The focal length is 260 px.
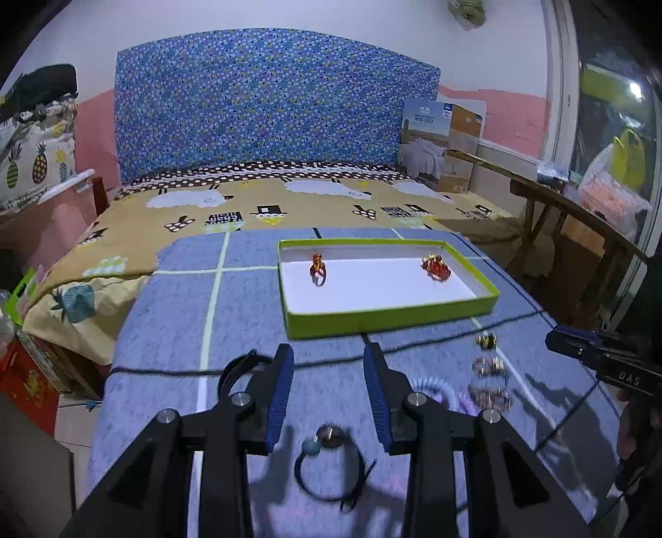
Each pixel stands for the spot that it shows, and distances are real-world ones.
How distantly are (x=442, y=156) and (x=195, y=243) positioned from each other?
1.265 m

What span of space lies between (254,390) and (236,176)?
3.854 feet

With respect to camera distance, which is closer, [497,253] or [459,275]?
[459,275]

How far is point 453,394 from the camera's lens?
18.5 cm

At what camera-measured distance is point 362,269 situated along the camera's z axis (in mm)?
360

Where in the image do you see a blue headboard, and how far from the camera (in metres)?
(269, 104), 1.066 metres

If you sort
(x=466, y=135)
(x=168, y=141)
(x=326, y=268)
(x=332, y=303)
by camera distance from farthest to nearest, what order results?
(x=466, y=135), (x=168, y=141), (x=326, y=268), (x=332, y=303)

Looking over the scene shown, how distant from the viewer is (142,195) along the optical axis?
0.806 m

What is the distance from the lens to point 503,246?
0.737 meters

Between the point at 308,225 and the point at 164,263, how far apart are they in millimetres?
399

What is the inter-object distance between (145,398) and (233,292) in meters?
0.165

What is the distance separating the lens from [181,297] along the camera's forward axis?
0.271m

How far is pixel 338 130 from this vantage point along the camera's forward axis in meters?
1.271

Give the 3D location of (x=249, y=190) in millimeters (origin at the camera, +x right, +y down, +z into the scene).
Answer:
(-293, -352, 879)

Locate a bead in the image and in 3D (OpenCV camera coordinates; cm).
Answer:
(331, 435), at (0.3, 10.8, 16.0)

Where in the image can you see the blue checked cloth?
(173, 331)

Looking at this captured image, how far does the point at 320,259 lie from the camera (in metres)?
0.348

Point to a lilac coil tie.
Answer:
[435,388]

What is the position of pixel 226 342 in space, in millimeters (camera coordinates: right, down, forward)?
(-97, 55, 228)

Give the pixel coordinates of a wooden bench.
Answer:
(571, 207)

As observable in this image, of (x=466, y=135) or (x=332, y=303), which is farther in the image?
(x=466, y=135)

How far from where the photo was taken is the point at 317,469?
0.141 meters

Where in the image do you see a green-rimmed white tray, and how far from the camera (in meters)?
(393,316), 0.252 meters
